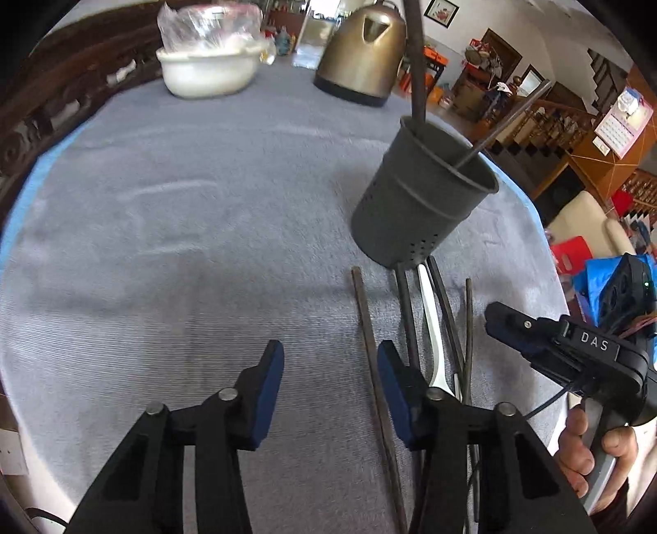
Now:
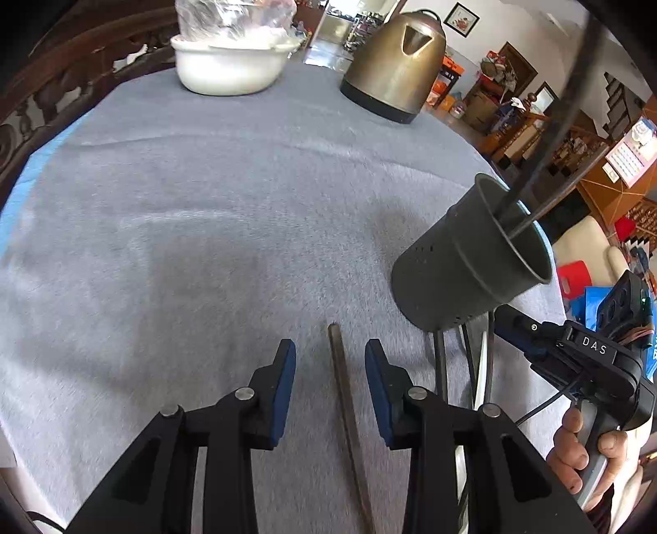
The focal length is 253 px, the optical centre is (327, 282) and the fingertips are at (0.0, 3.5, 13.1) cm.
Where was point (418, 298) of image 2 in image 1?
[376, 236]
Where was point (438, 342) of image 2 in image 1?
[400, 276]
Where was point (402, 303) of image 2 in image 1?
[361, 242]
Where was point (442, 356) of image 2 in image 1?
[405, 288]
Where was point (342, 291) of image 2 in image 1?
[303, 233]
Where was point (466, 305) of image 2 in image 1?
[418, 230]
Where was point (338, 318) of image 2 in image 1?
[300, 253]
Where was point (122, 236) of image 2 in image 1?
[121, 206]
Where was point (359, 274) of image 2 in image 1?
[321, 220]
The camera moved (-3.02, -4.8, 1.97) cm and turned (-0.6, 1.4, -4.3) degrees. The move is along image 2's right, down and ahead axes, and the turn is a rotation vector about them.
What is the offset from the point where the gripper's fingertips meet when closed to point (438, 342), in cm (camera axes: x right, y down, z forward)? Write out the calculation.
Match in image 1: (400, 276)
Lens distortion: too large to triangulate
Depth ≈ 17.4 cm
Right of the camera ≈ 8.4 cm
Down from the camera ≈ 4.5 cm
From the fingertips = (right, down, depth) - fingertips = (8.4, 4.5, 17.4) - (0.0, 3.5, 13.1) = (8.4, 1.0, 4.3) cm
If I closed now, would that point be between the fingertips? no
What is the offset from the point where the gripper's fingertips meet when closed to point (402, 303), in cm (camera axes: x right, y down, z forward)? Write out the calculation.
Match in image 1: (361, 242)
Lens distortion: small
Without the rotation = (361, 242) rotated by (0.6, -1.4, 4.3) degrees = (358, 242)
Shift in y = 242 - 303 = -61 px
Pixels from centre = 242 - 282 = -40 px
Depth = (focal length × move down - pixels from centre × move ahead) / shift = (253 × (-4.8) - (-40) × 1.97) / (-61) = (-1214.4 - (-78.8)) / (-61) = -1135.6 / (-61) = 18.6 cm
Right of the camera = (x - centre x) × depth / focal length = (402 - 327) × 18.6 / 253 = 5.5 cm
Down from the camera = (y - centre y) × depth / focal length = (303 - 282) × 18.6 / 253 = 1.5 cm
From the fingertips = (right, down, depth) - fingertips = (5.5, 1.5, 18.6) - (0.0, 3.5, 13.1) = (5.5, -2.0, 5.5) cm
If I closed now, would that point be between the fingertips? no
